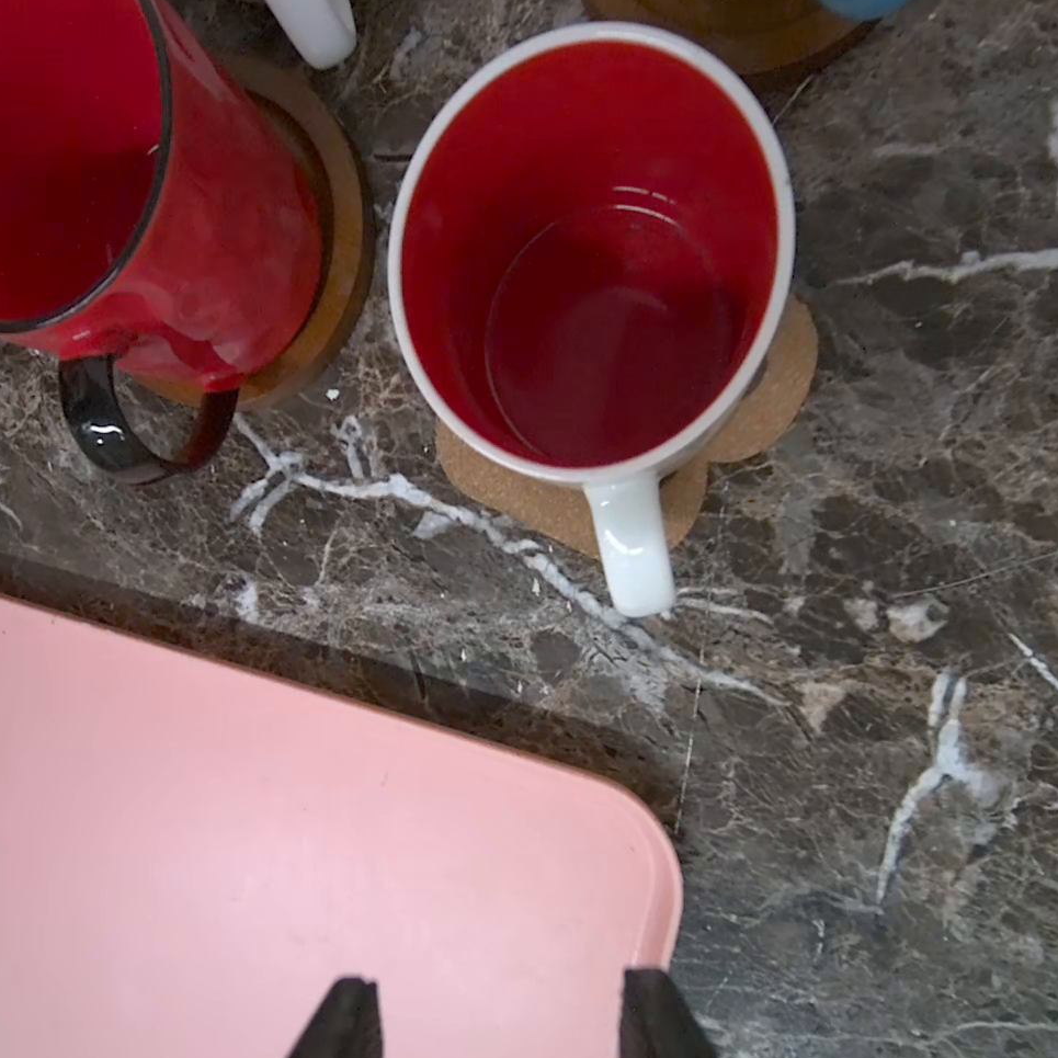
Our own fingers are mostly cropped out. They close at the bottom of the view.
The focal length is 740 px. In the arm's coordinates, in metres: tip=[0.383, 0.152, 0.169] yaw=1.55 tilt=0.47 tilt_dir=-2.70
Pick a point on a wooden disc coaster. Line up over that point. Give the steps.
Wooden disc coaster: pixel (339, 228)
Going straight down, the gripper lands at: (598, 729)
Offset right in the picture ≈ -0.083 m
Offset up in the picture ≈ 0.154 m
Picture right, in the arm's axes = (cos(yaw), sin(yaw)) = (cos(1.55), sin(1.55)) = (0.021, 1.000)
Picture up, in the arm's axes = (-sin(yaw), cos(yaw)) = (-1.000, 0.021)
Move = offset right × picture right + offset up × picture up = -0.083 × (0.021, 1.000) + 0.154 × (-1.000, 0.021) = (-0.156, -0.080) m
Goal = tip + move = (0.383, 0.152) + (-0.156, -0.080) = (0.227, 0.072) m
Distance to move = √((-0.156)² + (-0.080)²) = 0.175 m
Lined up to begin with (within 0.02 m)? 0.175 ≥ 0.02, so no
